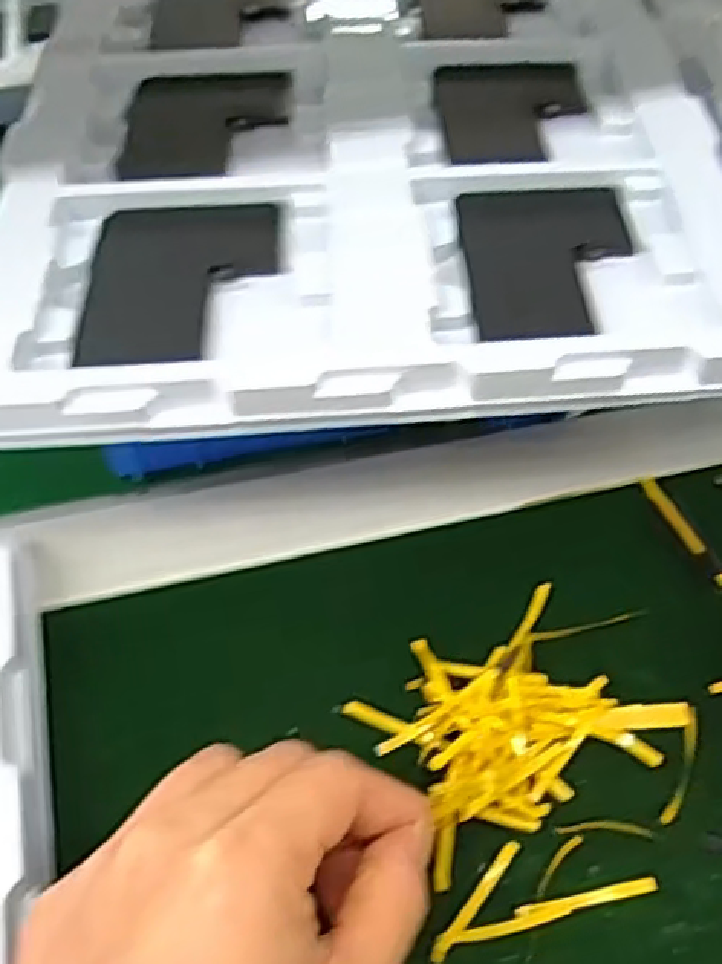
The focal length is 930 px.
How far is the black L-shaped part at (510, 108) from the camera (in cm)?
40.5
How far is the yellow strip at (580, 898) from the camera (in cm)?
26.7
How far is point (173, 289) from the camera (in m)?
0.33
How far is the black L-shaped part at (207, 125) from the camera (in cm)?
38.7
